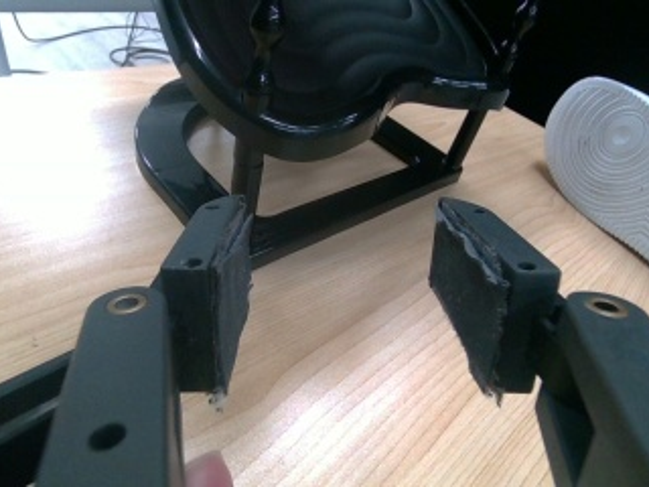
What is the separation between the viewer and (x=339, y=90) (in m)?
0.250

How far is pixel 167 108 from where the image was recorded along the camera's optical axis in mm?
374

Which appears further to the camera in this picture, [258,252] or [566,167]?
[566,167]

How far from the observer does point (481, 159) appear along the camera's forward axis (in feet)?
1.574

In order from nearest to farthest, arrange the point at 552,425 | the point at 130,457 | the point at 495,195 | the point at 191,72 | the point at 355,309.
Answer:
the point at 130,457 → the point at 552,425 → the point at 191,72 → the point at 355,309 → the point at 495,195

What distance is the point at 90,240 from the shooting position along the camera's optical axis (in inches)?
10.39

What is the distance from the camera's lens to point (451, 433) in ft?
0.750

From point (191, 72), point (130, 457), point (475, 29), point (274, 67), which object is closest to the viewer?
point (130, 457)

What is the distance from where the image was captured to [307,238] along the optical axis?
0.304m

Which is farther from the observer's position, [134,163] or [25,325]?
[134,163]

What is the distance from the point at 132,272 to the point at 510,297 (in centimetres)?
22.6

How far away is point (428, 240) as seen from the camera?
1.142ft

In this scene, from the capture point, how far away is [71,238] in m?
0.261

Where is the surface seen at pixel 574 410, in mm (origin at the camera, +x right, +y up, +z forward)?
(41, -27, 73)

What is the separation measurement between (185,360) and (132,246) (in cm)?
20.9

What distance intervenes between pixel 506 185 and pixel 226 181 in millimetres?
282

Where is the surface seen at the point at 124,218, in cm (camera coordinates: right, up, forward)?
(-13.2, 1.7, 28.5)

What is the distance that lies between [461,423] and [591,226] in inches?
11.44

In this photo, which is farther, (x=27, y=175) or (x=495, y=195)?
(x=495, y=195)

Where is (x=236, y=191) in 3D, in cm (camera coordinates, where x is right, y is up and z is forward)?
(-4.9, 2.9, 24.2)

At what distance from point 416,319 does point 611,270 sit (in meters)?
0.212

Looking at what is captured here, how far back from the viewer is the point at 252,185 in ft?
0.781

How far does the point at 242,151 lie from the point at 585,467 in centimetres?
19.7
